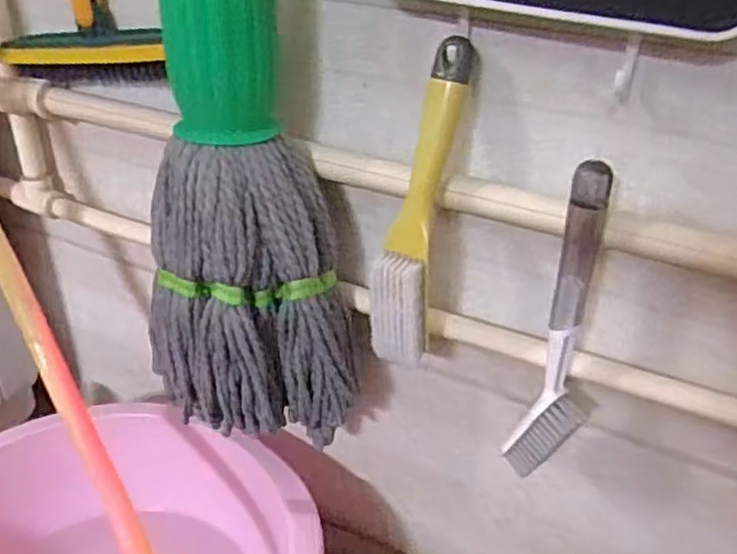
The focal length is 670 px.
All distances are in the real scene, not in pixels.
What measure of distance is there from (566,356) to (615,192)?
0.381 ft

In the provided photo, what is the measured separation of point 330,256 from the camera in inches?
20.16

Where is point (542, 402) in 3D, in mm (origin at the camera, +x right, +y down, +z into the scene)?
(124, 89, 475)

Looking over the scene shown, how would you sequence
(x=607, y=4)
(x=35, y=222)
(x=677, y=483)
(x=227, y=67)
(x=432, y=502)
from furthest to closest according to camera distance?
(x=35, y=222)
(x=432, y=502)
(x=677, y=483)
(x=227, y=67)
(x=607, y=4)

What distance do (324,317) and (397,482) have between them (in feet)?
0.873

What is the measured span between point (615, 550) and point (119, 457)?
1.614ft

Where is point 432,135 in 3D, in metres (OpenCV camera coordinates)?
(0.042, -0.093, 0.439)

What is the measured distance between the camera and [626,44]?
0.387m

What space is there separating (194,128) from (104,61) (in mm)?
218

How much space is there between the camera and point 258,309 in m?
0.509

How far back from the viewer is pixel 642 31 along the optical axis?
0.377 meters

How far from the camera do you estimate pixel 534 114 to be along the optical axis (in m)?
0.442

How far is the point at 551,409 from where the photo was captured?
46.7 centimetres

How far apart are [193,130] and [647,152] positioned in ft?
0.976

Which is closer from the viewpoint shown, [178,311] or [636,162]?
[636,162]

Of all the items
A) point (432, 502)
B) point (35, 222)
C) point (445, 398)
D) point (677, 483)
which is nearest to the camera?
point (677, 483)

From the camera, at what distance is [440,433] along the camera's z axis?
24.86 inches

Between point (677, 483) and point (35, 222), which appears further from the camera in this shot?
point (35, 222)

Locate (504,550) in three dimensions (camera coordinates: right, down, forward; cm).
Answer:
(13.8, 27.6, 67.7)

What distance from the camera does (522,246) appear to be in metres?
0.488

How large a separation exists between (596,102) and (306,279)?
231 millimetres

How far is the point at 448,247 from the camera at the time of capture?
1.719 ft

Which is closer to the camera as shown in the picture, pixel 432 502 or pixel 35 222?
pixel 432 502
